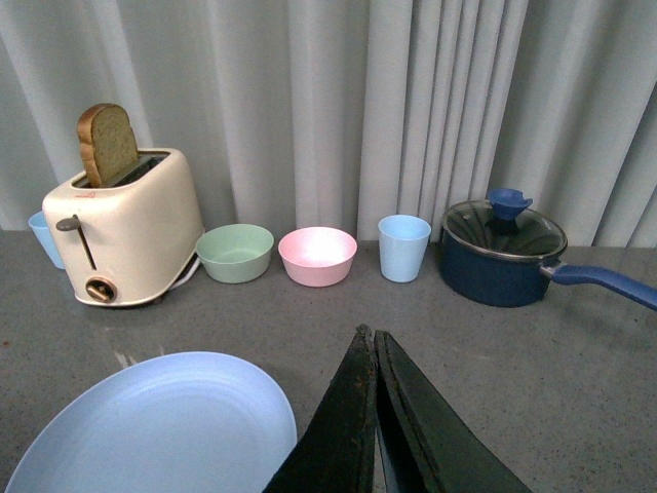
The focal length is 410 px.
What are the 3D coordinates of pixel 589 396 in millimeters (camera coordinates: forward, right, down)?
(427, 275, 153)

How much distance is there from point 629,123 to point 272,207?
55.4cm

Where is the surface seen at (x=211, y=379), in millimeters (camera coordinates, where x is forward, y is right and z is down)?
(419, -120, 132)

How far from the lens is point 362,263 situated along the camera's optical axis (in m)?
0.642

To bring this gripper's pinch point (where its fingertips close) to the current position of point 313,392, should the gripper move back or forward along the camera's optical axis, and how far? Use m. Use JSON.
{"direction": "forward", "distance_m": 0.334}

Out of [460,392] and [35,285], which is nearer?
[460,392]

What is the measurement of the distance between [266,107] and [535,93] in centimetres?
40.2

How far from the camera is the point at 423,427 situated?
0.219 feet

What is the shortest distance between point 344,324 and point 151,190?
30.0 centimetres

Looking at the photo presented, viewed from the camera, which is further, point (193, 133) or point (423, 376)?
point (193, 133)

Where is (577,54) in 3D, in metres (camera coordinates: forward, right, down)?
(0.546, 0.335, -0.265)

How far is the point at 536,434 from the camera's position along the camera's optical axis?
38.7 centimetres

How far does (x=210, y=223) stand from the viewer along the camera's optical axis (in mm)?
747

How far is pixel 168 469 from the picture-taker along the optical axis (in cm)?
35.0

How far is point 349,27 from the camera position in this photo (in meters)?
0.558

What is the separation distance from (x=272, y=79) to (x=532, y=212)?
0.434m

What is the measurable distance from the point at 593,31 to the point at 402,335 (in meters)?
0.480

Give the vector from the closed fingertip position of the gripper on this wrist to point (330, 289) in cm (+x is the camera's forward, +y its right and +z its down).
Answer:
(48.8, -0.6, 3.1)

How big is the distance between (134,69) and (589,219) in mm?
739

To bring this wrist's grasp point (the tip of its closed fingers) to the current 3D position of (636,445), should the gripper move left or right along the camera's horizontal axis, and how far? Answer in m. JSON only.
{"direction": "right", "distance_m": 0.280}

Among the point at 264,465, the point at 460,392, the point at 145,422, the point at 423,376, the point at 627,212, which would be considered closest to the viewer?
the point at 423,376

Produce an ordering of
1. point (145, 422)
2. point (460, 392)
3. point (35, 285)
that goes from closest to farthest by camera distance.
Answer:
point (145, 422) < point (460, 392) < point (35, 285)

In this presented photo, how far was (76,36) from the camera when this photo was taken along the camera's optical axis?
23.19 inches

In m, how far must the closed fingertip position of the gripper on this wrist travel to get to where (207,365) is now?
0.359

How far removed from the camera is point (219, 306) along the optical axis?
55.3cm

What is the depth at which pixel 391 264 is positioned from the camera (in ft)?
1.935

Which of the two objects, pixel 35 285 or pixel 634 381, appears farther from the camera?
pixel 35 285
